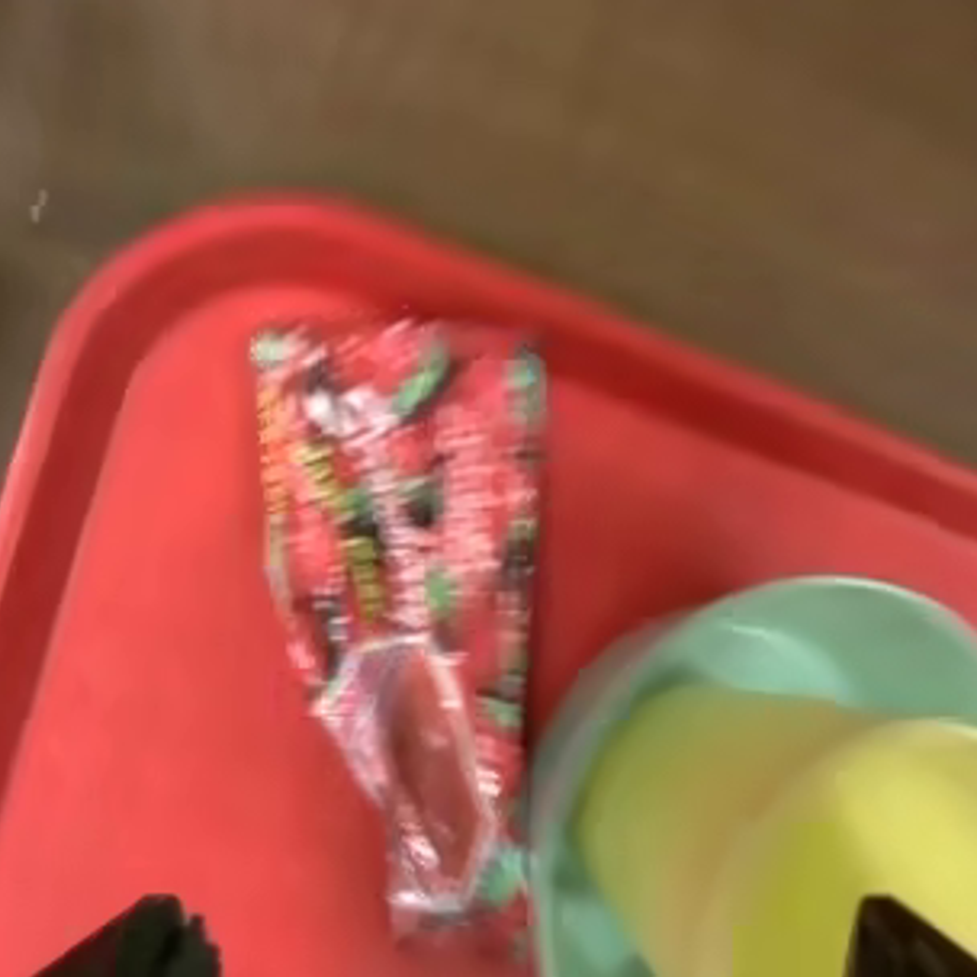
Input: Does the left side of the frame lie nearer to the red serving tray at (17, 647) than the right side does?
Output: Yes.
Input: If you covered the half of the photo that does show the smooth small yellow cup, which half would stay visible, right or left?
Output: Left.
Input: Of the two sideways gaps around the red serving tray at (17, 647), is the gap to the left border the larger one?
Output: No.
